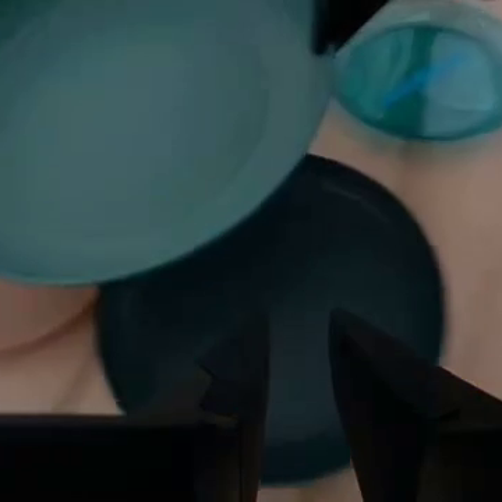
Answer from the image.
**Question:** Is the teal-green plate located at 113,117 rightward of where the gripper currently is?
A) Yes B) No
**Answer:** B)

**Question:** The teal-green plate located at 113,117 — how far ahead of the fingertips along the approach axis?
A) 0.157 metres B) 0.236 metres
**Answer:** A)

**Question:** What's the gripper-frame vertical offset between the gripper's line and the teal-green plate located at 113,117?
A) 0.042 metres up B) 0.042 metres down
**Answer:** A)

